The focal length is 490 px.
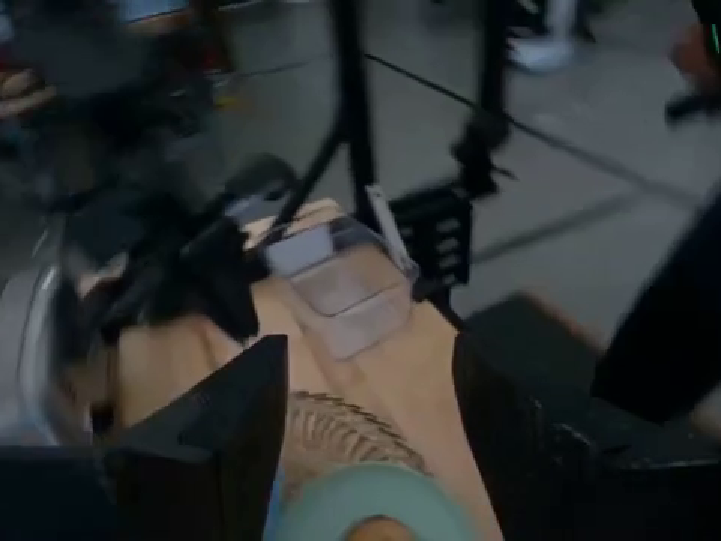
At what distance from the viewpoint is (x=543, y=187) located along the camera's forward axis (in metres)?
2.775

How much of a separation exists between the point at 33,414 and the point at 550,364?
64.31 inches

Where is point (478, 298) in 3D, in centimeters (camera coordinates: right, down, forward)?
(50.0, 12.0, 210.7)

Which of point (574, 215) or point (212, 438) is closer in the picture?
point (212, 438)

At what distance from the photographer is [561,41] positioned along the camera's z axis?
412.4cm

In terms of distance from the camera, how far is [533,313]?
6.384ft

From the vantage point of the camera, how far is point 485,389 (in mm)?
91

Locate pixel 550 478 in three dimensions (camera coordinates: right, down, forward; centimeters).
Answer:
(2.7, 3.0, 7.1)

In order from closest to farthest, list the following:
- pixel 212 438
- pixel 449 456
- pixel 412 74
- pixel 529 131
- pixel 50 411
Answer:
pixel 212 438
pixel 50 411
pixel 449 456
pixel 529 131
pixel 412 74

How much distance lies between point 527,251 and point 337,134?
177.0 cm

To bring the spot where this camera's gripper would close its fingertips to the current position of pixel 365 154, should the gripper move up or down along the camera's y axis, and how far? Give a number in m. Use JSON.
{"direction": "up", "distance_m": 0.210}

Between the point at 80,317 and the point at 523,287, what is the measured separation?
73.20 inches

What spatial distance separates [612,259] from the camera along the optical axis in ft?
7.337

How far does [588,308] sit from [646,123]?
76.79 inches

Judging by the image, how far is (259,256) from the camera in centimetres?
83.3

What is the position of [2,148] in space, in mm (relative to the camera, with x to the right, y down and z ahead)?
(-2471, -844, 3206)

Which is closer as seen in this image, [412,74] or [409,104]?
[409,104]

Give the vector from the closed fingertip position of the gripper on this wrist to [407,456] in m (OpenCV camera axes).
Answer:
(0.048, 0.190, 0.441)

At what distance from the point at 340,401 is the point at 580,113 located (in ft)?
11.594

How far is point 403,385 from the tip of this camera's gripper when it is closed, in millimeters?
542

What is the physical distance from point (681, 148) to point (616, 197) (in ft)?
2.479

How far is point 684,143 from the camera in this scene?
303.0cm

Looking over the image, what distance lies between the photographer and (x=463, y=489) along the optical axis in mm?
519

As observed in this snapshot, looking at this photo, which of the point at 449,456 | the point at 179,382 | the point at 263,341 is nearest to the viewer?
the point at 263,341

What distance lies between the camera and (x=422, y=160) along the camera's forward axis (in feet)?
9.982

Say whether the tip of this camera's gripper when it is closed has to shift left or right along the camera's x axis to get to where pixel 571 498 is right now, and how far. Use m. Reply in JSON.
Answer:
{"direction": "right", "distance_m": 0.024}
